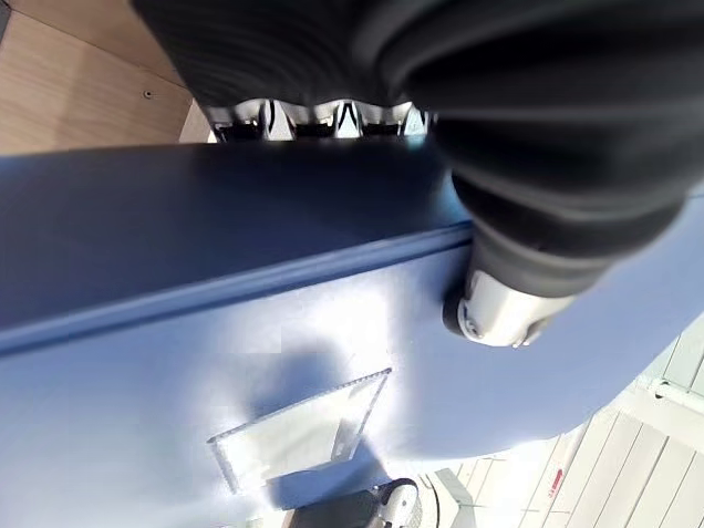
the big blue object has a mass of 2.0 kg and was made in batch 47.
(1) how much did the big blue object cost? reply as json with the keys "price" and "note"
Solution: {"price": null, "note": "can't tell the price from a photo"}
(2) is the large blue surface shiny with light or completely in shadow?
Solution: partly lit, with bright glare
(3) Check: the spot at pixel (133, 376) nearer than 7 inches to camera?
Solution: Yes.
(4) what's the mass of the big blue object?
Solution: 2.0 kg
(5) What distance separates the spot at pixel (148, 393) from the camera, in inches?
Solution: It's 3.1 inches away.
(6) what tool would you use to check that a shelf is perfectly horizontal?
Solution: a spirit level
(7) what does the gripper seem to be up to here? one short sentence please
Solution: it seems to be handling or reaching for a big smooth blue object.
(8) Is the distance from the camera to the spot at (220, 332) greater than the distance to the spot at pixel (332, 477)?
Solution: No.
